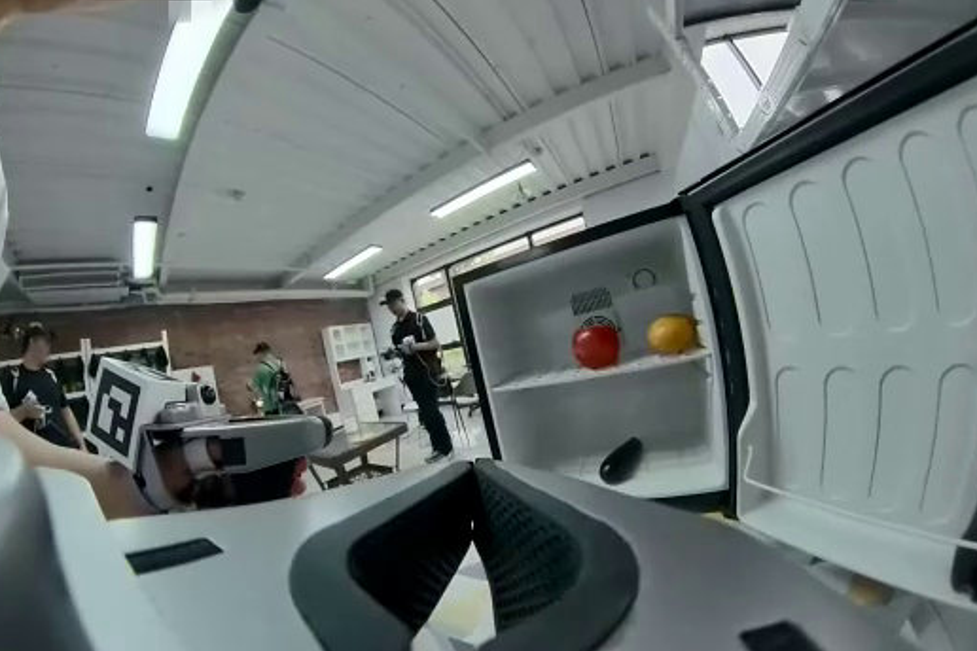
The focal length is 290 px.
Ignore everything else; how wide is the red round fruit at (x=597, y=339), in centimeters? 7.7 cm.
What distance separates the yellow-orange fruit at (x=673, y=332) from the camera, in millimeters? 374 mm.
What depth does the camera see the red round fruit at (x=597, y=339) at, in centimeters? 43.3 cm.
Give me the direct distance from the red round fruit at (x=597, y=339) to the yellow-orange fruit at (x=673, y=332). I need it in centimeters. 11.6 cm.
